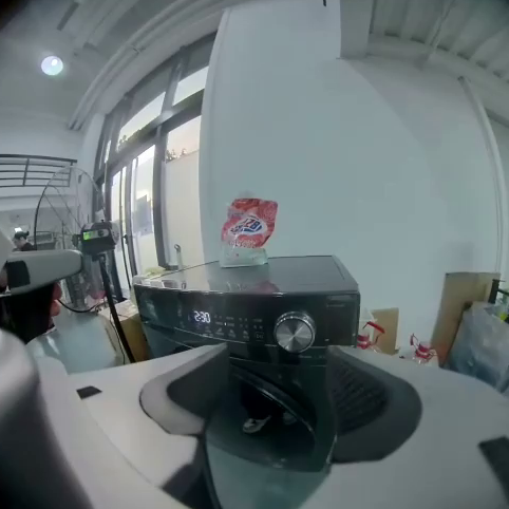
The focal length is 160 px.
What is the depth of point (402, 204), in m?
0.790
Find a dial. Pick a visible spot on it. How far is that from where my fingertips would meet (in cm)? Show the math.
Where the fingertips would meet: at (265, 342), depth ≈ 10.7 cm
Dial: at (296, 331), depth ≈ 23.7 cm
Forward = object depth - fingertip depth = 23.7 - 10.7 = 13.0 cm
Right of the fingertips ≈ 4.0 cm
Down from the fingertips ≈ 4.6 cm
Distance = sqrt(forward^2 + right^2 + down^2) = sqrt(13.0^2 + 4.0^2 + 4.6^2) = 14.4 cm
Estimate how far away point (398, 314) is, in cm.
91.2
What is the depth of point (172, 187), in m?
1.610
